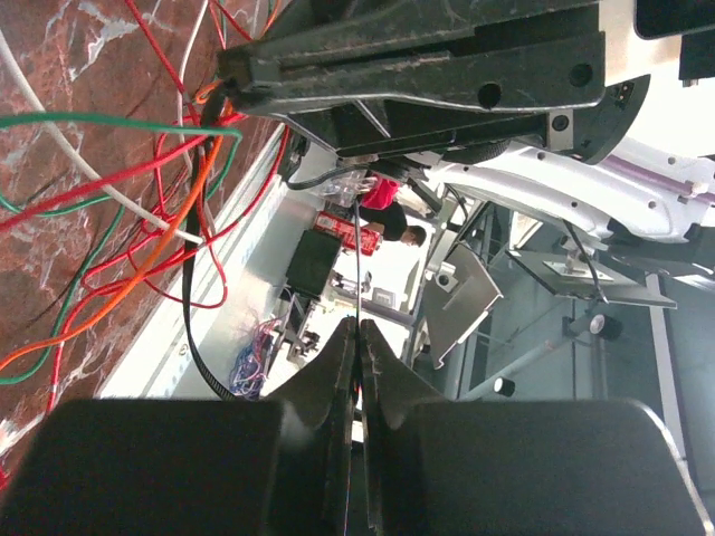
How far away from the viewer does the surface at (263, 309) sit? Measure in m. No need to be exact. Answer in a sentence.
From the viewpoint of this photo, the surface at (263, 309) is 0.69 metres away.
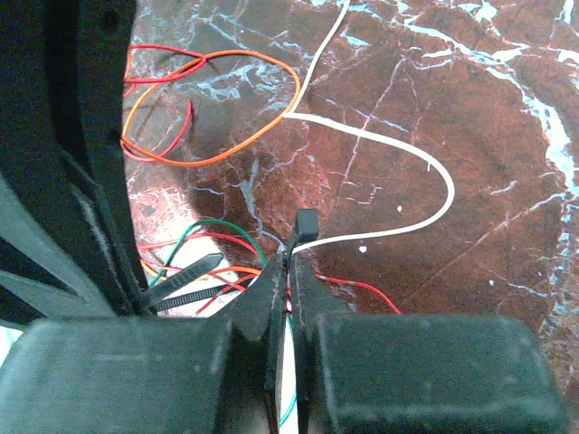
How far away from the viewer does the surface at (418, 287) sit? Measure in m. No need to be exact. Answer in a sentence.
From the viewpoint of this photo, the surface at (418, 287) is 0.16 metres away.
